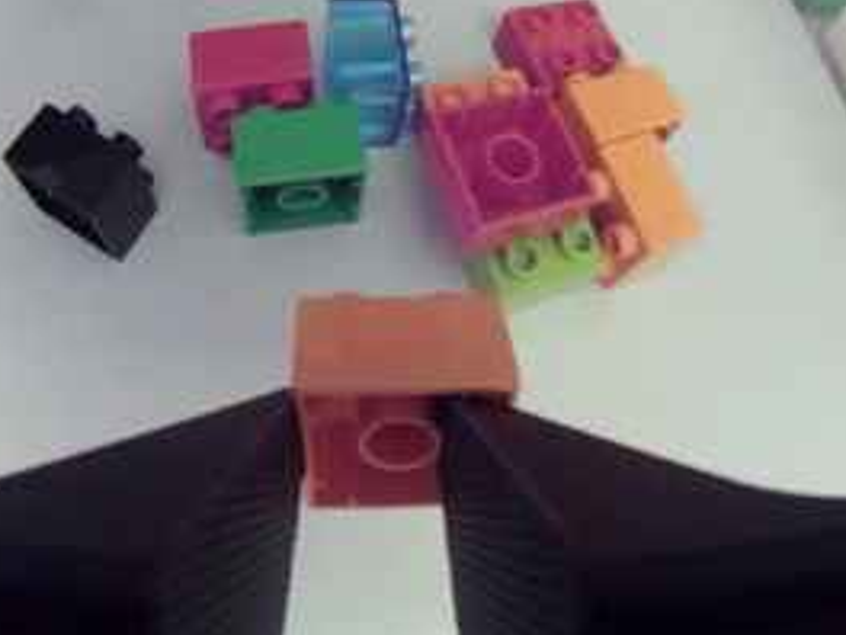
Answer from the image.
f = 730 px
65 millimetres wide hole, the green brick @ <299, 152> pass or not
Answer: Yes
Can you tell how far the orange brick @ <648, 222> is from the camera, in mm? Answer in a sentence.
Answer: From where the picture was taken, the orange brick @ <648, 222> is about 176 millimetres away.
